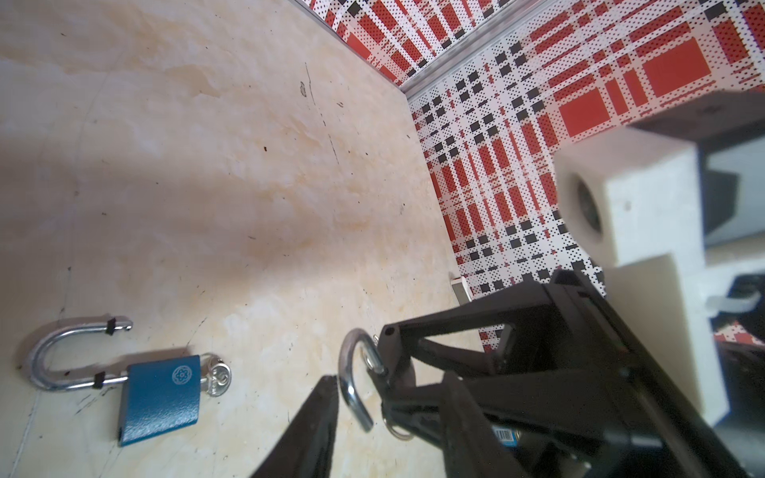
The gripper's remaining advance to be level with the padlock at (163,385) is 4.4 centimeters.
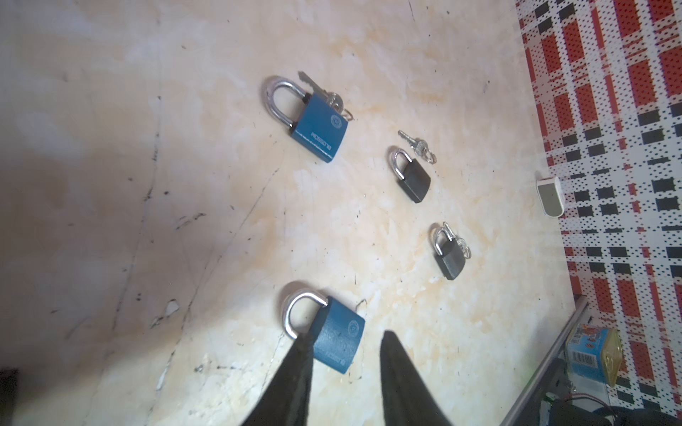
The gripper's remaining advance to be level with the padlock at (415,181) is 15.9 centimeters.
